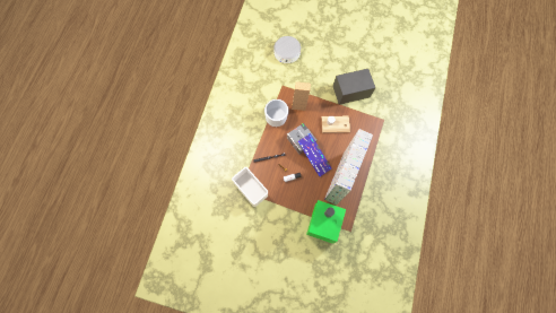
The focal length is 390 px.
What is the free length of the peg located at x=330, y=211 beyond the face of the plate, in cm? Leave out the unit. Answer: 3.5
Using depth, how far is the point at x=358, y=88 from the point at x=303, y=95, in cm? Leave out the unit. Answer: 17.4
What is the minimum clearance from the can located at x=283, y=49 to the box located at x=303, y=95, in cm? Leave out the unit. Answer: 13.5
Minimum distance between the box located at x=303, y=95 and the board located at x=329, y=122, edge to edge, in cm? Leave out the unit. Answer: 5.2
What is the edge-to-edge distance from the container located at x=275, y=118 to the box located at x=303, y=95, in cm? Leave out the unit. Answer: 2.1
